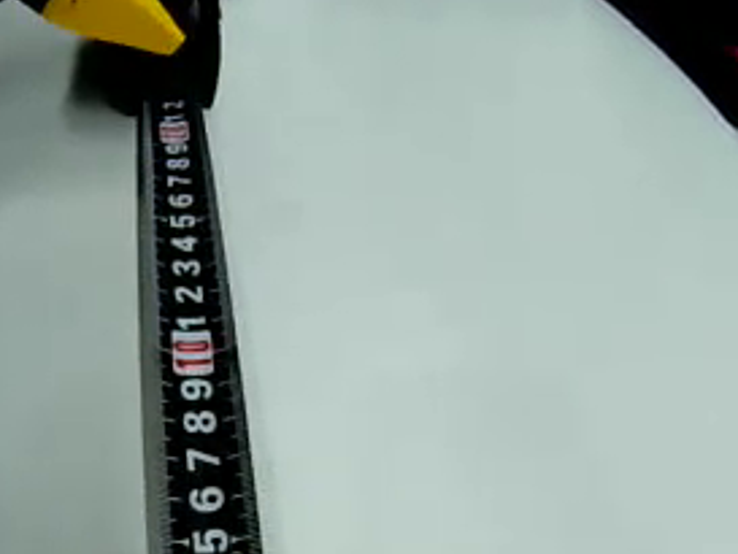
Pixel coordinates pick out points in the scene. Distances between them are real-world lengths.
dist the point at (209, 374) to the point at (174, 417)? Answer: Around 0.6 inches
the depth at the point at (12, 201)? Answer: Around 7.3 inches
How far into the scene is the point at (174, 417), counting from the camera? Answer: Around 4.9 inches
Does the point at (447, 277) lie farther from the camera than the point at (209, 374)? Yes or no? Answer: Yes
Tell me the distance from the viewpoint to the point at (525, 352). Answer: Around 7.1 inches
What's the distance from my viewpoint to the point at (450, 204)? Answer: Around 8.4 inches
